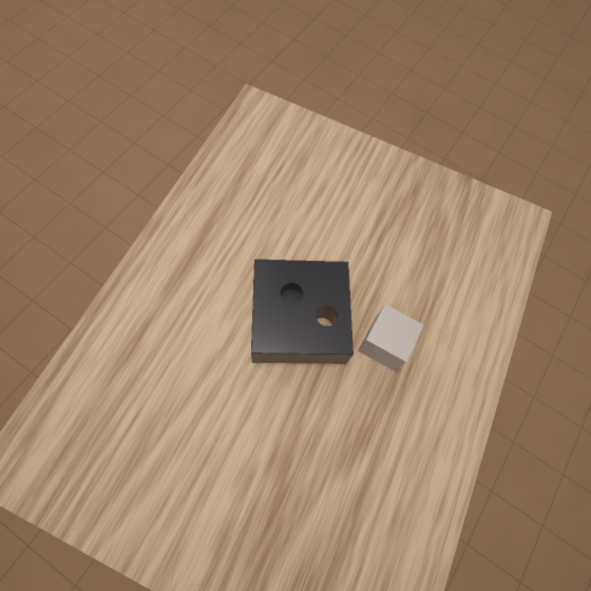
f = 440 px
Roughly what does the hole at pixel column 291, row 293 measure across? 1.6 cm
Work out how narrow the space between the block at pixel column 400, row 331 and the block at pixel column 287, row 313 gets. 0.8 cm
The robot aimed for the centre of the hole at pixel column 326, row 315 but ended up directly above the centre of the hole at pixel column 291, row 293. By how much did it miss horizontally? 2.8 cm
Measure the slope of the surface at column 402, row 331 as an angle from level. 0°
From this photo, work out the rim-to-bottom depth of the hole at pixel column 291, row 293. 1.1 cm
